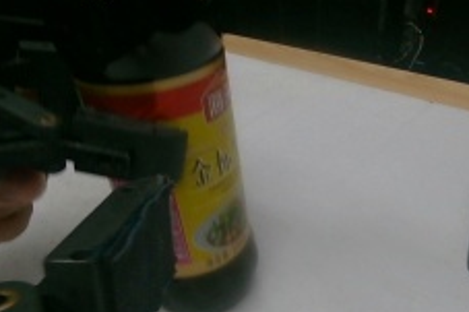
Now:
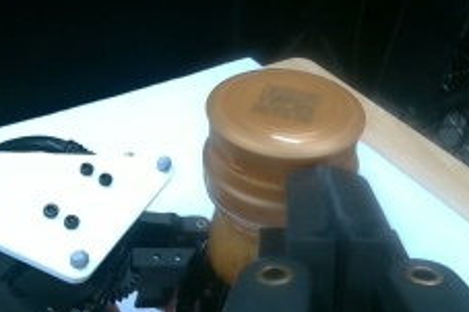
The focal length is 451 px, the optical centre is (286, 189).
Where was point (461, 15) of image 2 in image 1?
[373, 4]
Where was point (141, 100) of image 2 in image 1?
hidden
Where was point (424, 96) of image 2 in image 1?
hidden
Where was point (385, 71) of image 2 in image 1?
hidden
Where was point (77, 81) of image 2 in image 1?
hidden
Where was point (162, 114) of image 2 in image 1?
hidden
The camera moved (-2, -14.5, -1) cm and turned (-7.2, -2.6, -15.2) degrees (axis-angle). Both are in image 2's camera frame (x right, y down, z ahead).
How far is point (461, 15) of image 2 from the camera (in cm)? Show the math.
In image 1: (373, 4)
Lens distortion: small
Corrected for the turn = (373, 4) rotated by (7.2, 2.6, 15.2) degrees = (457, -33)
Disparity in y = -33 - 15 = -48 px
Pixels from centre = -33 - 189 = -222 px
Depth = (focal length · move down - pixels from centre · move ahead) / disparity = (451 · (-14.5) - (-222) · (-1)) / (-48) = (-6539.5 - 222) / (-48) = -6761.5 / (-48) = 140.9 cm
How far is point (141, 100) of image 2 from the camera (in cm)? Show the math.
In image 1: hidden, so can't triangulate
Depth ≈ 51.4 cm
